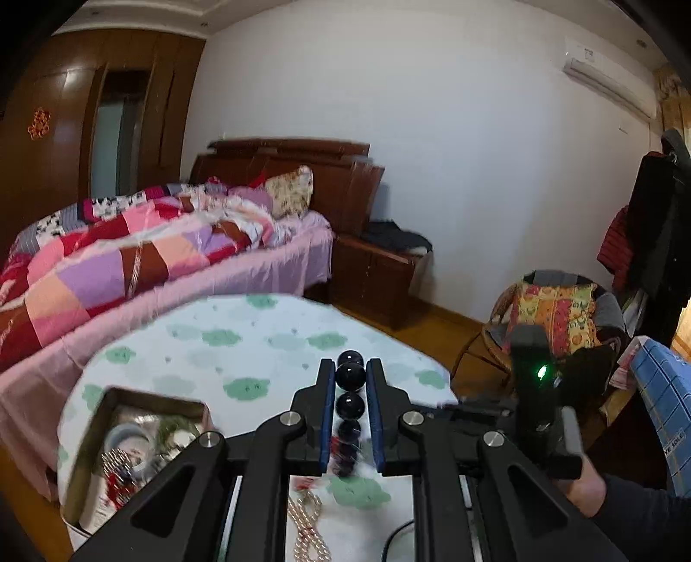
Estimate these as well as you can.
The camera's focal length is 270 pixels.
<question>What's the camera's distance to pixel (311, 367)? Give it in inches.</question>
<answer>15.9</answer>
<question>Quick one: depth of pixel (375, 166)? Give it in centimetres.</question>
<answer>155.4</answer>
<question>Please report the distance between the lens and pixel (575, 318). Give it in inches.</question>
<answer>29.7</answer>
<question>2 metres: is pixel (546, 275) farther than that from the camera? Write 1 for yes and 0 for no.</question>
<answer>0</answer>
